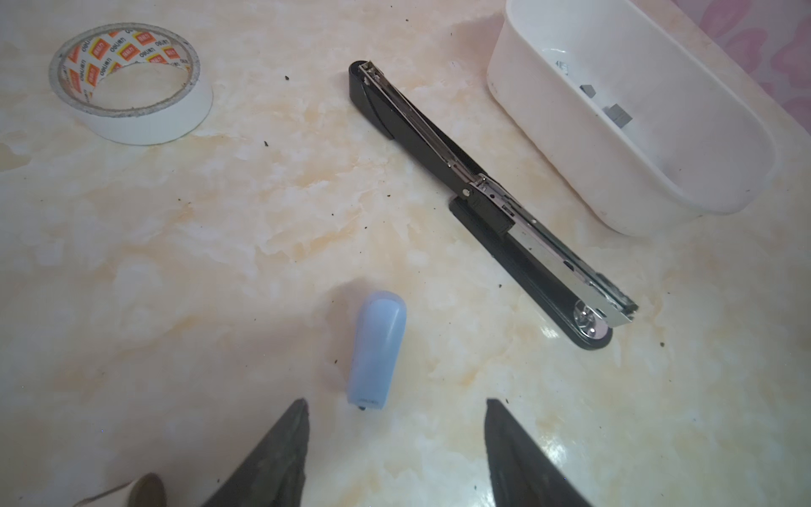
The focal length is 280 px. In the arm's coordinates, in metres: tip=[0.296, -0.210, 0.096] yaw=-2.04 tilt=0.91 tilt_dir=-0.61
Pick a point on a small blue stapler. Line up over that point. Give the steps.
Small blue stapler: at (376, 351)
Going straight down, the gripper lands at: (371, 408)
Error right in the picture ~ 0.002 m
Error up in the picture ~ 0.026 m
Picture right, in the arm's axes = (cos(yaw), sin(yaw)) = (cos(-2.04), sin(-2.04)) = (-0.452, -0.892)
Picture up, in the arm's axes = (-sin(yaw), cos(yaw)) = (0.892, -0.452)
Move = error right * picture right + error up * picture up = 0.002 * (-0.452, -0.892) + 0.026 * (0.892, -0.452) = (0.022, -0.014) m
Target = tip + move = (0.296, -0.210) + (0.022, -0.014) = (0.318, -0.224) m
Distance to move = sqrt(0.022**2 + (-0.014)**2) = 0.026 m
Lined up to begin with (within 0.02 m)? 0.026 >= 0.02, so no
